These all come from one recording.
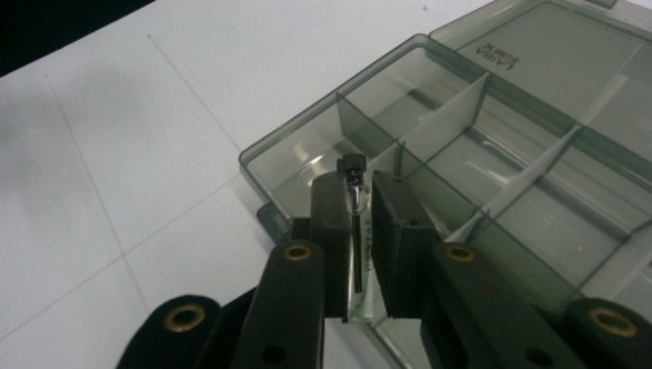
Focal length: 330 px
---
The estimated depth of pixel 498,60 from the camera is 8 in.
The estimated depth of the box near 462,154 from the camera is 8 in.
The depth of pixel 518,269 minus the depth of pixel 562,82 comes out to -3 in.
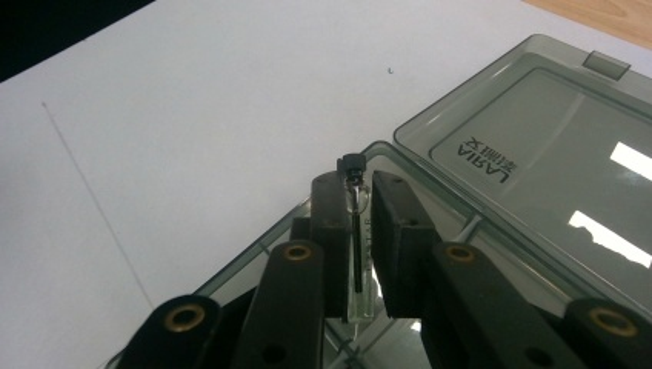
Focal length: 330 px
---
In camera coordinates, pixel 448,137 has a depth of 7 in.
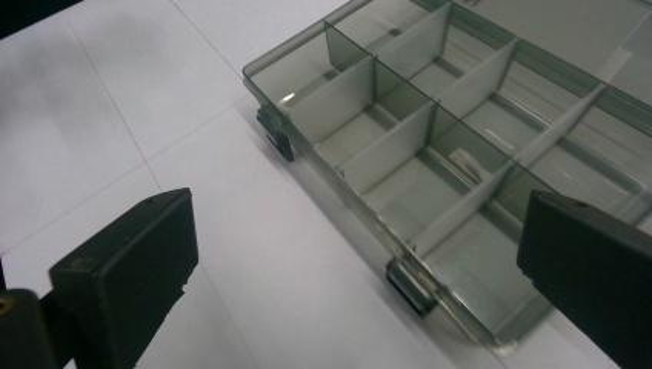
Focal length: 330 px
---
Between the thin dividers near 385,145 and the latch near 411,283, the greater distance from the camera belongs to the thin dividers.
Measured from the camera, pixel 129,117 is 10 in away.
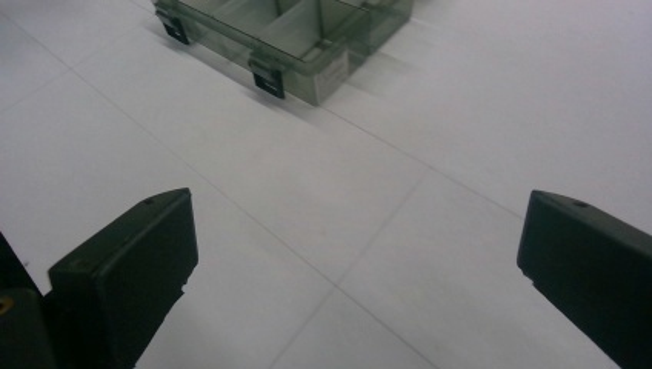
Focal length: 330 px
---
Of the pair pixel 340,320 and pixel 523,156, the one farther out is pixel 523,156.
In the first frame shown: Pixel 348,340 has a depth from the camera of 6 in.
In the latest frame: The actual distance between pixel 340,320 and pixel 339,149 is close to 4 in.
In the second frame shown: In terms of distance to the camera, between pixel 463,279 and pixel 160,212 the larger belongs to pixel 160,212.
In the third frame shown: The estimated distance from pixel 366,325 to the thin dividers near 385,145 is 4 in.
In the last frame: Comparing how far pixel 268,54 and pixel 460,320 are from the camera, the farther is pixel 268,54.
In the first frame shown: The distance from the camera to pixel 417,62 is 8 in.
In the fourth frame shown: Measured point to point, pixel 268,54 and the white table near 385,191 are 5 in apart.
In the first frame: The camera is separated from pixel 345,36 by 10 in.
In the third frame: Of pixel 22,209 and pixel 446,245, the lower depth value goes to pixel 446,245.
